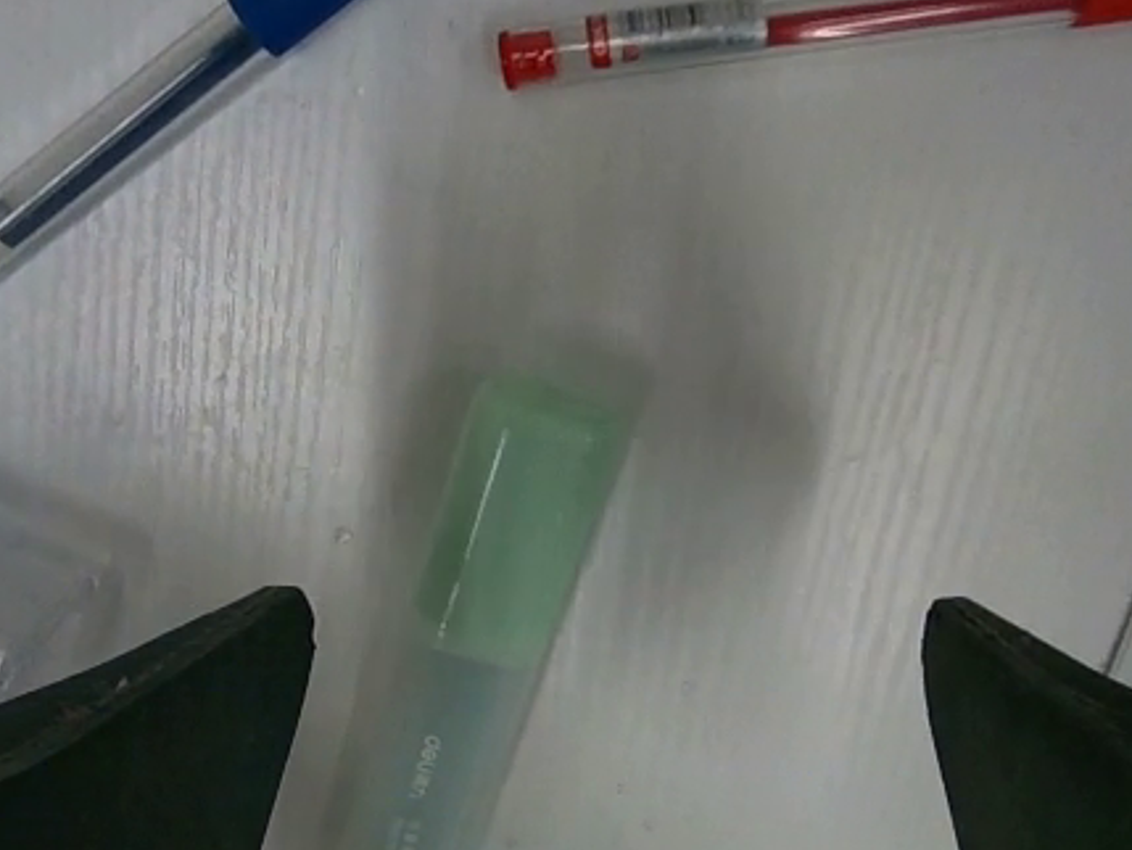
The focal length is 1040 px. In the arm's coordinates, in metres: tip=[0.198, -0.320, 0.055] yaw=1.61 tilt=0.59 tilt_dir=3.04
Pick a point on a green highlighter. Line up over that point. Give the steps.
Green highlighter: pixel (476, 640)
Where the gripper would land: (600, 547)
Gap right in the image ≈ -0.022 m
Gap up in the image ≈ -0.016 m
Image right, in the arm's axes = (cos(yaw), sin(yaw)) = (cos(1.61), sin(1.61)) = (-0.039, 0.999)
Image up, in the arm's axes = (-sin(yaw), cos(yaw)) = (-0.999, -0.039)
Move = gap right · image right + gap up · image up = -0.022 · (-0.039, 0.999) + (-0.016) · (-0.999, -0.039) = (0.017, -0.021) m
New position = tip + move = (0.198, -0.320) + (0.017, -0.021) = (0.215, -0.341) m
Distance to move = √(0.017² + (-0.021)²) = 0.027 m
Lined up before the move (within 0.02 m)? 0.027 ≥ 0.02, so no
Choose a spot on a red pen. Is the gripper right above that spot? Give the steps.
Red pen: pixel (977, 1)
Where the gripper would land: (600, 547)
Gap right in the image ≈ 0.053 m
Gap up in the image ≈ 0.084 m
Image right, in the arm's axes = (cos(yaw), sin(yaw)) = (cos(1.61), sin(1.61)) = (-0.039, 0.999)
Image up, in the arm's axes = (-sin(yaw), cos(yaw)) = (-0.999, -0.039)
Move = gap right · image right + gap up · image up = 0.053 · (-0.039, 0.999) + 0.084 · (-0.999, -0.039) = (-0.086, 0.050) m
New position = tip + move = (0.198, -0.320) + (-0.086, 0.050) = (0.112, -0.270) m
Distance to move = √((-0.086)² + 0.050²) = 0.099 m
Lined up (within 0.02 m)? 0.099 ≥ 0.02, so no
